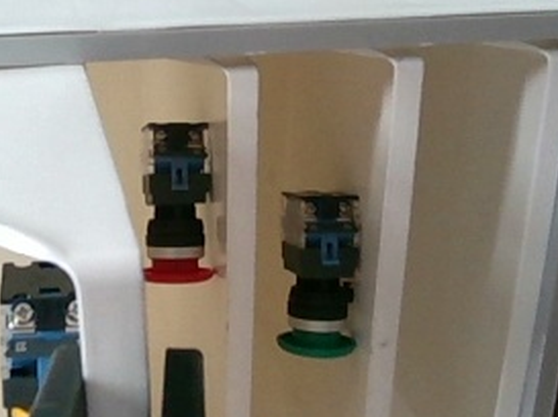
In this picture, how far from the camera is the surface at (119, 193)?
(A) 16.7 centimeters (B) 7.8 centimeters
A
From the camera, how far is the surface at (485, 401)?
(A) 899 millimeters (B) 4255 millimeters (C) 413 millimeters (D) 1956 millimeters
C
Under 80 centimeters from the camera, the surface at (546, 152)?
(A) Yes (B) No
A
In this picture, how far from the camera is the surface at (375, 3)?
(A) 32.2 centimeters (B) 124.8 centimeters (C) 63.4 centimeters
A
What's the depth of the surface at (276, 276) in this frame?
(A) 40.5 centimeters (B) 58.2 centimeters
A
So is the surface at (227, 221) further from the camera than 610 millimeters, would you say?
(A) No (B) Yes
A
